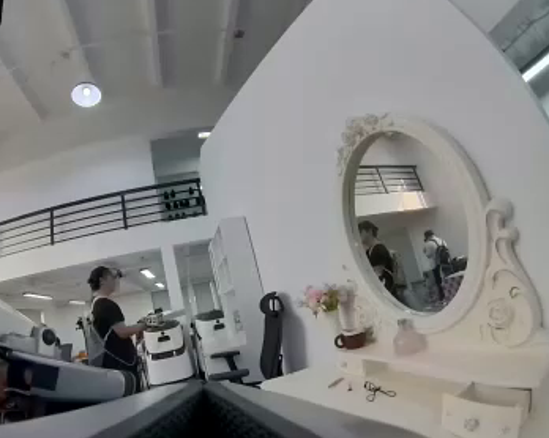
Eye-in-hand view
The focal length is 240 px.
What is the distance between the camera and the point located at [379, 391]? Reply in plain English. Roughly 61 centimeters from the viewpoint.
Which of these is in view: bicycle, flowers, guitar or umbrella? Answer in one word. Flowers
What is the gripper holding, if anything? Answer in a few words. Nothing that can be seen
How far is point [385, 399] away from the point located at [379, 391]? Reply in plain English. approx 6 centimeters
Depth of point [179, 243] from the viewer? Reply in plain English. I'd estimate 382 centimeters.
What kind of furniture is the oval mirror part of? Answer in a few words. A white dressing table
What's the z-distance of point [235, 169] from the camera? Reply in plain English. Point [235, 169] sits about 226 centimeters away.
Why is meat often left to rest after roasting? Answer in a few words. To keep its juices in
